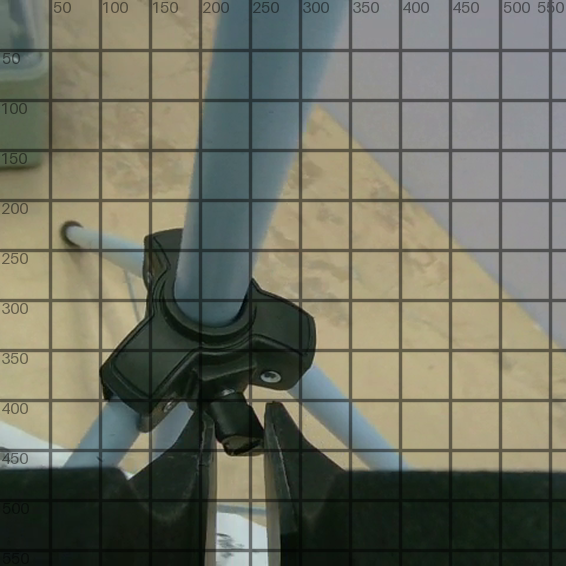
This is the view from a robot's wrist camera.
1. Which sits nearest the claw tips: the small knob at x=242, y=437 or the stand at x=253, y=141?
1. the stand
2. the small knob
2. the small knob
